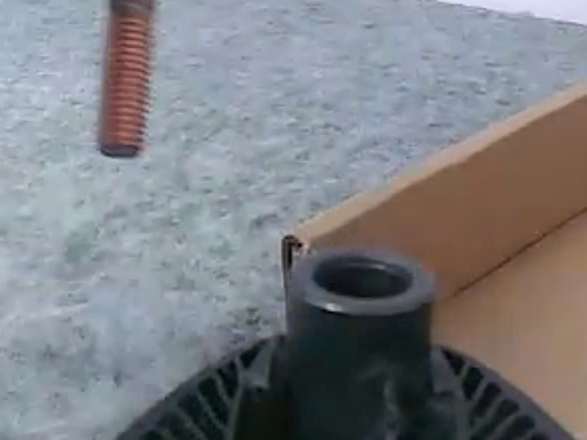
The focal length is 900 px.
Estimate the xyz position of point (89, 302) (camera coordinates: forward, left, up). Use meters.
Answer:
(0.247, 0.053, -0.021)

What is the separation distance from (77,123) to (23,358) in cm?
14.0

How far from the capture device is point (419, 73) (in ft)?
1.24

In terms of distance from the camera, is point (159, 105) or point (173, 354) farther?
point (159, 105)

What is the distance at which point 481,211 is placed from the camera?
225mm

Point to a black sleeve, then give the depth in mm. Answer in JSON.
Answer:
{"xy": [352, 386], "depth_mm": 105}

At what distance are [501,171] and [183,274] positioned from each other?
92 mm

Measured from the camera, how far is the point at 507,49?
0.40 m

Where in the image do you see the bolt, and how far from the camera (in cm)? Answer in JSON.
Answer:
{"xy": [125, 13], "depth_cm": 17.4}

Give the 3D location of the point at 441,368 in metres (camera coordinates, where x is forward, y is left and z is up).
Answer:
(0.113, -0.018, -0.019)

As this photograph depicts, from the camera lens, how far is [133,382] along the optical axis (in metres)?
0.22

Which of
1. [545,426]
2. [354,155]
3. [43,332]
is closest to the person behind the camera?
[545,426]

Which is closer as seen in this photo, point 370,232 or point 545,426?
point 545,426

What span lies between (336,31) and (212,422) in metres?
0.35

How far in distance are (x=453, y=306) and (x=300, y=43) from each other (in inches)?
8.65

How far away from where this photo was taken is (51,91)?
378 millimetres

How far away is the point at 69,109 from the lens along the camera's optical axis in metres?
0.36

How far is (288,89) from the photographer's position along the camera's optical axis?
1.209 ft

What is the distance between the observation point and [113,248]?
27.0cm
